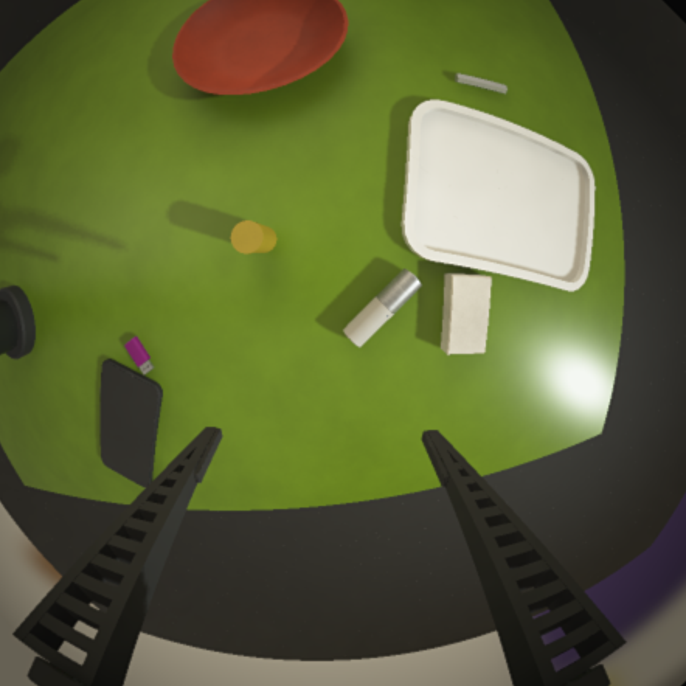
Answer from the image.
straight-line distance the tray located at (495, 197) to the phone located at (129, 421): 0.39 meters
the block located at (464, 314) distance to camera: 0.22 meters
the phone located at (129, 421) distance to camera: 0.25 meters
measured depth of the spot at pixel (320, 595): 1.68 meters
